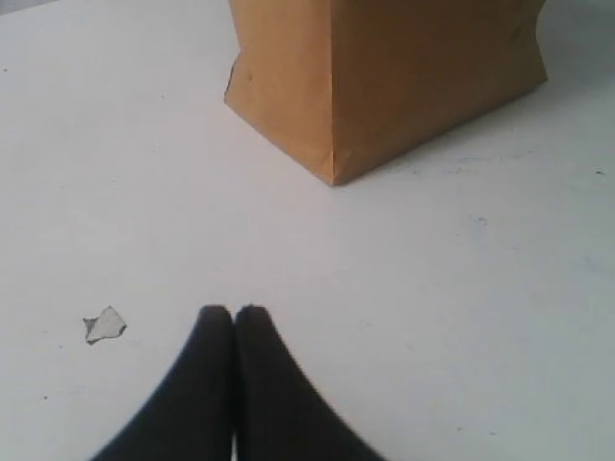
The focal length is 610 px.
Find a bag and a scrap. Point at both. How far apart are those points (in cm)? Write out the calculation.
Bag: at (391, 26), depth: about 35.2 cm
Scrap: at (104, 322), depth: about 32.3 cm
Offset in the image plane: about 22.6 cm
Depth offset = 35.2 - 32.3 = 2.9 cm
Straight-line distance = sqrt(offset in the image plane^2 + depth offset^2) = sqrt(22.6^2 + 2.9^2) = 22.8 cm
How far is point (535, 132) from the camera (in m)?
0.44
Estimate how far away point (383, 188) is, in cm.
39.6
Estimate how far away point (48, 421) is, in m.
0.28
